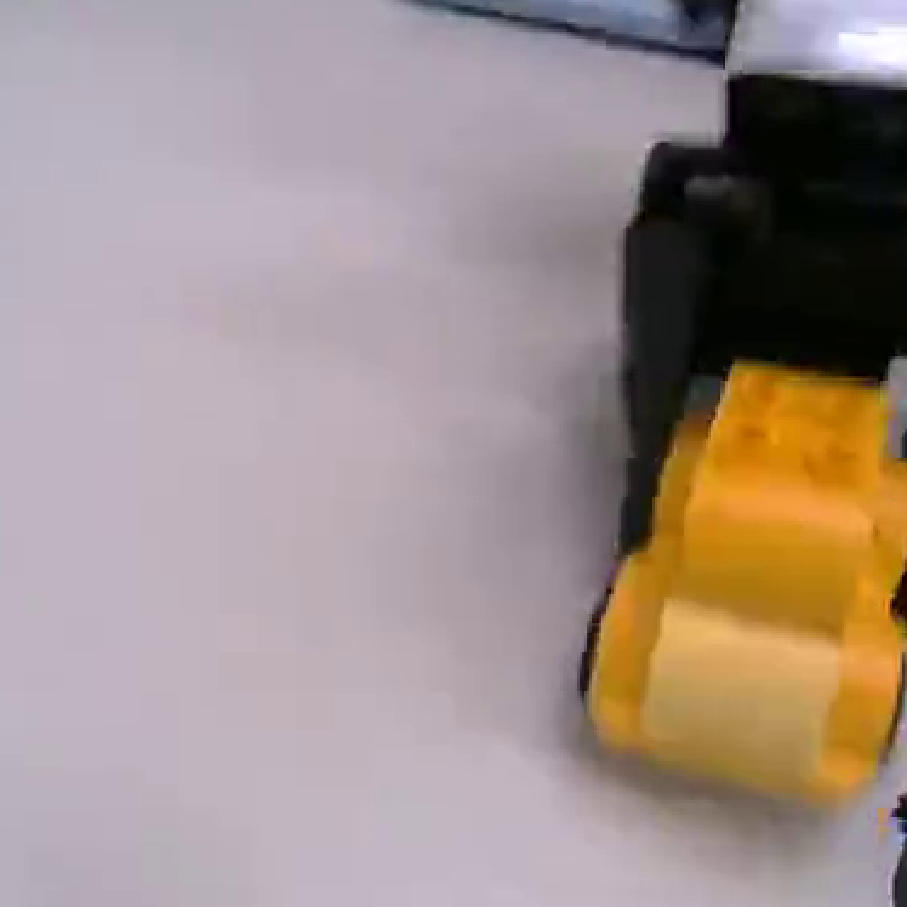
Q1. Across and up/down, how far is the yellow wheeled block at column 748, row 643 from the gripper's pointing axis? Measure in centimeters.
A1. right by 5.8, then down by 2.8

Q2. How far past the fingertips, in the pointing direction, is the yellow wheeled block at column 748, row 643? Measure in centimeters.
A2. 7.8

